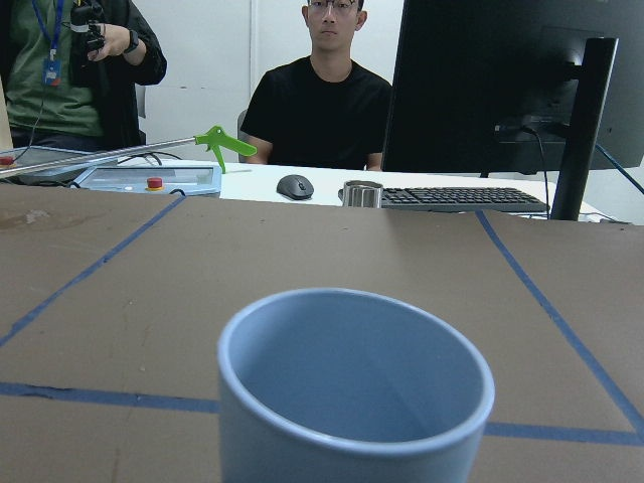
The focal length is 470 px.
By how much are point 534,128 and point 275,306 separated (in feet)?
2.27

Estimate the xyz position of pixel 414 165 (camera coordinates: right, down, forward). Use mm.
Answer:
(136, -111, 695)

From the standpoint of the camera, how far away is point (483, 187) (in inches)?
44.24

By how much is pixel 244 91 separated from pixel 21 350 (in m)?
2.31

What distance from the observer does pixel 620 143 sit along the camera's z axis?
79.8 cm

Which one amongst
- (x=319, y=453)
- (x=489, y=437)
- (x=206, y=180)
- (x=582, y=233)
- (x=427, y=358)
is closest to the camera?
(x=319, y=453)

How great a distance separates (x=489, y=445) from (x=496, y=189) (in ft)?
3.09

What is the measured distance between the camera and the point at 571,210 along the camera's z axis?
0.69m

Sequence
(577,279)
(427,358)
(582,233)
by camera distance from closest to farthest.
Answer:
(427,358) → (577,279) → (582,233)

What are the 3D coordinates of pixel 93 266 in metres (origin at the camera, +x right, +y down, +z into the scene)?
(-0.209, 0.024, 0.423)

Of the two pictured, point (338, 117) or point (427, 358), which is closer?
point (427, 358)

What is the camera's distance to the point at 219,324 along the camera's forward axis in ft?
1.12

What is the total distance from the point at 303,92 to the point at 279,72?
0.365ft

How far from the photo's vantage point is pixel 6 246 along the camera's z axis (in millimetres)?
453

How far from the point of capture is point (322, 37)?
4.689 feet

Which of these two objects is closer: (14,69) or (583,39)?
(583,39)

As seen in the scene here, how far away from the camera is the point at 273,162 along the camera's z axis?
1.55 metres

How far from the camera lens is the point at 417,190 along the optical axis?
3.450 feet

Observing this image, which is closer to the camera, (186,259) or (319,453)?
(319,453)

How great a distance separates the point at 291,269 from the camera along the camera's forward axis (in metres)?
0.44

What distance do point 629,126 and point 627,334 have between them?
22.97 inches

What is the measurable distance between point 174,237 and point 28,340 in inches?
7.96

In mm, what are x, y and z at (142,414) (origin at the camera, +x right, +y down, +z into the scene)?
(-98, 95, 253)
